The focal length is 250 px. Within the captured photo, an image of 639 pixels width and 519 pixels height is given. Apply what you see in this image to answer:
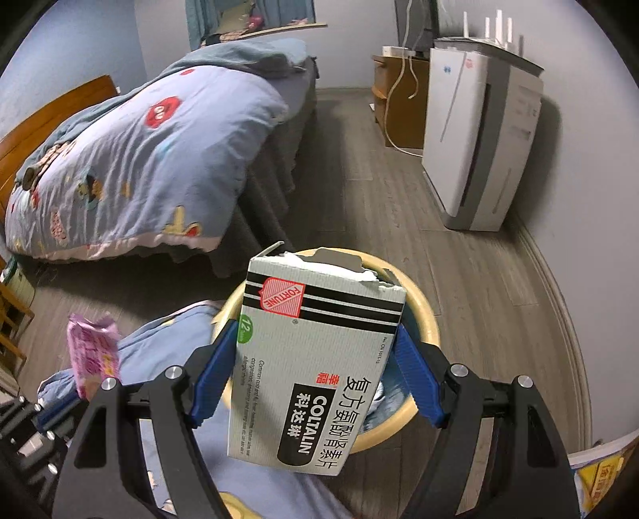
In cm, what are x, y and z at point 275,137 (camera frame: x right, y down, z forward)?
(-10.2, -30.9, 55.3)

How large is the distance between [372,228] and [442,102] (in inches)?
19.40

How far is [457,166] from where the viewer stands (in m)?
0.591

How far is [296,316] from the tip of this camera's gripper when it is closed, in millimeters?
35

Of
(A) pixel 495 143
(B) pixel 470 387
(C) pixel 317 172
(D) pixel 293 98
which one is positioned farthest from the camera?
(C) pixel 317 172

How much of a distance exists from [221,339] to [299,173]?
101.2 centimetres

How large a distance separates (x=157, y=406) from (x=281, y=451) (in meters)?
0.085

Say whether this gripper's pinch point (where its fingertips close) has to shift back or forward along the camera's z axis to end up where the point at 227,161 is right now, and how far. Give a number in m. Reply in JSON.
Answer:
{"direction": "forward", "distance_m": 0.151}

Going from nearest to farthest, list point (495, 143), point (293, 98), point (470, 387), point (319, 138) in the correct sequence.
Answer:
point (470, 387) → point (495, 143) → point (293, 98) → point (319, 138)

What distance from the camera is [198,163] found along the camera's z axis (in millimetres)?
267

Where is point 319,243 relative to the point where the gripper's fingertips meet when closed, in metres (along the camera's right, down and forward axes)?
(0.008, -0.090, 0.600)

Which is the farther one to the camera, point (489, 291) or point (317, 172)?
point (317, 172)

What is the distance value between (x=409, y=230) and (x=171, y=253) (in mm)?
673

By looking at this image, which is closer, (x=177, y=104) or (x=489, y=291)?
(x=177, y=104)

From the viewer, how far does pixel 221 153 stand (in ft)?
0.897

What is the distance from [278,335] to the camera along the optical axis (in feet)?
0.326

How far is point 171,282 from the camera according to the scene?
2.201 feet

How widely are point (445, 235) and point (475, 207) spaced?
0.459ft

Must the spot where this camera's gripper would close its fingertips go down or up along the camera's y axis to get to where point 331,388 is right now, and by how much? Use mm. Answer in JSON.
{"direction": "down", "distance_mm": 22}

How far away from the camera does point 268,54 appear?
38.3 cm

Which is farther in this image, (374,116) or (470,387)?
(374,116)

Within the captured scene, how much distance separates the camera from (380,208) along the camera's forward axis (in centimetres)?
81.3

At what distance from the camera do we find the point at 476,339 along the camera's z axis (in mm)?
477

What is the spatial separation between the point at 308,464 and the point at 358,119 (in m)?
1.831

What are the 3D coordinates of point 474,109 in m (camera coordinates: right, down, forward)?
(0.395, -0.380, 0.429)

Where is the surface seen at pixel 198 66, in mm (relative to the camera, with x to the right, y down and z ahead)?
(-278, -461, 389)

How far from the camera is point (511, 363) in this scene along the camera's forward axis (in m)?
0.413
